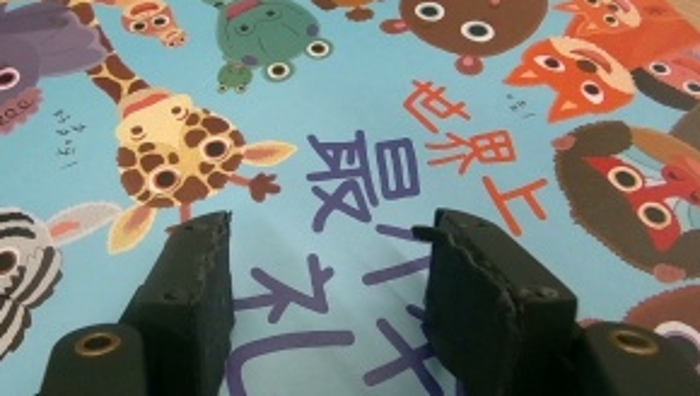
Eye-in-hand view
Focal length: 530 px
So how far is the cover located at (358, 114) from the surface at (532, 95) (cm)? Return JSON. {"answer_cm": 4.7}
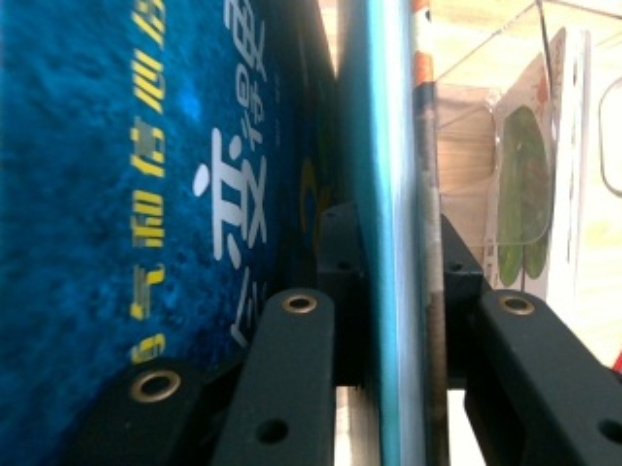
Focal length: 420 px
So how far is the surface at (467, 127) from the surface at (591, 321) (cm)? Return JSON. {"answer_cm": 22.2}
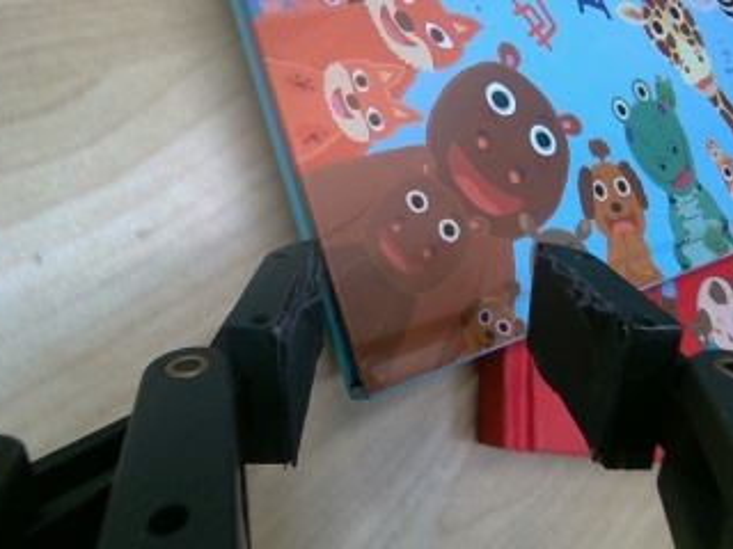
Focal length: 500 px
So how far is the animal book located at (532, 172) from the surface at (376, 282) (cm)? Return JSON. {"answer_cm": 5.6}
